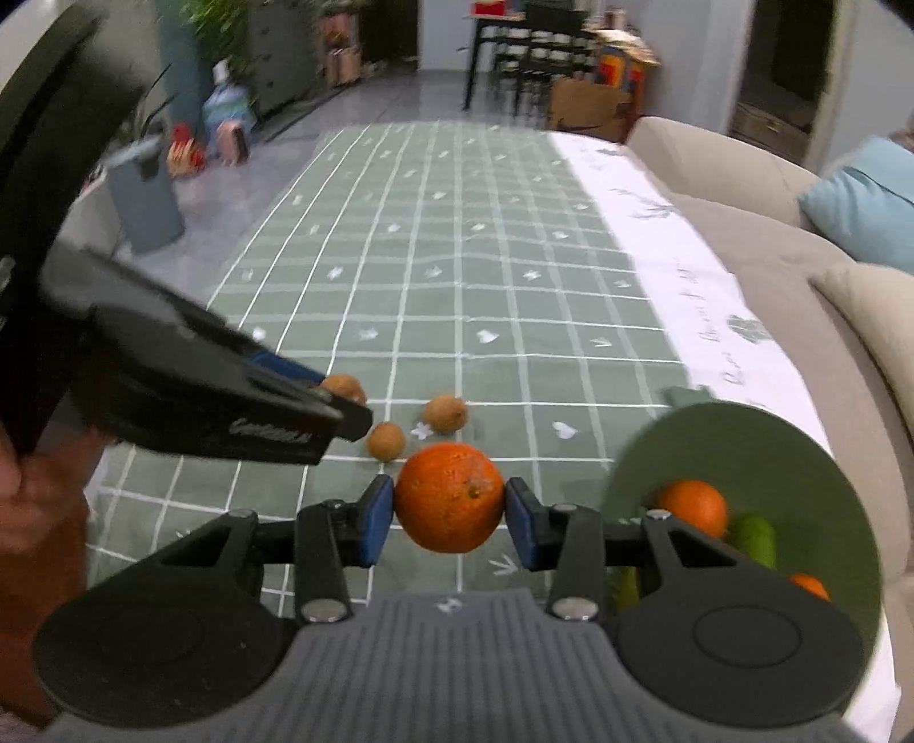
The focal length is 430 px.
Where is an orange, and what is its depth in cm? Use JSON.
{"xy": [449, 496], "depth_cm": 12.9}
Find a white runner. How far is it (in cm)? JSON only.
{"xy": [728, 352], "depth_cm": 35.5}
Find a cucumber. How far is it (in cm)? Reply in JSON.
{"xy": [750, 532], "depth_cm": 20.3}
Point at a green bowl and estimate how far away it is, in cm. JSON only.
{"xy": [769, 470], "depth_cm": 20.8}
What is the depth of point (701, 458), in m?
0.221
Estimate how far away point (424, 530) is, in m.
0.130
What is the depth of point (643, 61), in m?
1.851
